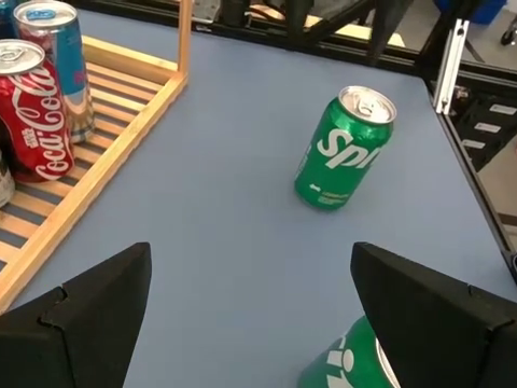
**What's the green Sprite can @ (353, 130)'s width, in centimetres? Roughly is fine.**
approximately 6 centimetres

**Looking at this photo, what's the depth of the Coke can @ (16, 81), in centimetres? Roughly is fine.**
approximately 27 centimetres

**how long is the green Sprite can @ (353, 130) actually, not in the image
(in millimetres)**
approximately 128 millimetres

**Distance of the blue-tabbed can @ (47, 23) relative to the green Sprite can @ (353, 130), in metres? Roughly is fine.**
approximately 0.29 metres

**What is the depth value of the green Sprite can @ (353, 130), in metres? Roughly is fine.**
approximately 0.31 metres

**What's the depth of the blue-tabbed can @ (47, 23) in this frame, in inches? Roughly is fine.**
approximately 12 inches

